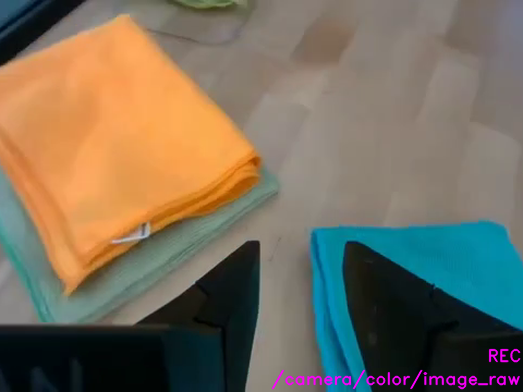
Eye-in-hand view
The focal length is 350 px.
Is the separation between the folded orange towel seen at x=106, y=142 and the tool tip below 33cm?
yes
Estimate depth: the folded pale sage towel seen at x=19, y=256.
23.3cm
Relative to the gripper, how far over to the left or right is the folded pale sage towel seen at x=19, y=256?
17.9cm left
